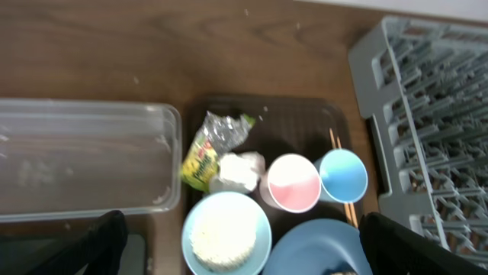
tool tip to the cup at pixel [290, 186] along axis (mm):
234
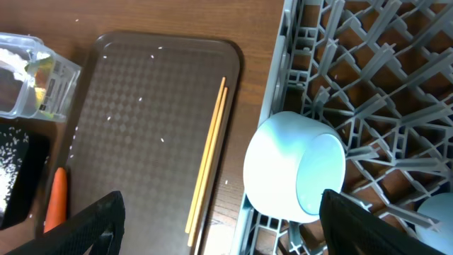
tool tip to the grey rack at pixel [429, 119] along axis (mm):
180
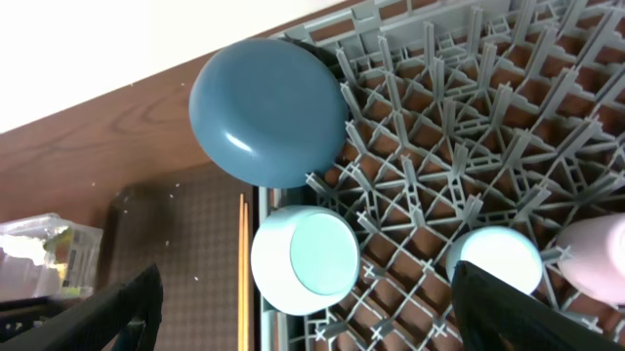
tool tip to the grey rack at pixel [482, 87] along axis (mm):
326
